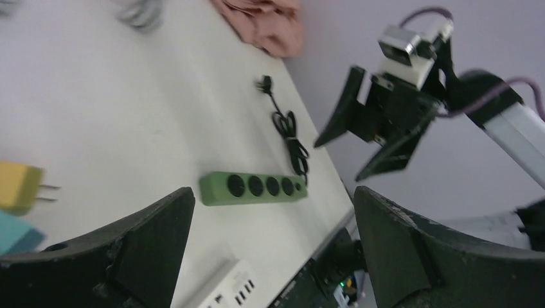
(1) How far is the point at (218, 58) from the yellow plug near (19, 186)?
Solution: 0.427m
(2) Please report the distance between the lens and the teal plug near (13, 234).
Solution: 0.212m
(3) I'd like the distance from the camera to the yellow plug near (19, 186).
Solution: 0.235m
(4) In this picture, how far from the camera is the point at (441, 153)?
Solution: 0.740m
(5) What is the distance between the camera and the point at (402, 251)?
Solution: 0.091m
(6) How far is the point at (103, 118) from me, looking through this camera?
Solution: 0.345m
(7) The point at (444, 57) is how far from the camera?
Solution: 0.374m
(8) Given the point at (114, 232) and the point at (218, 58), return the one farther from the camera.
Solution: The point at (218, 58)
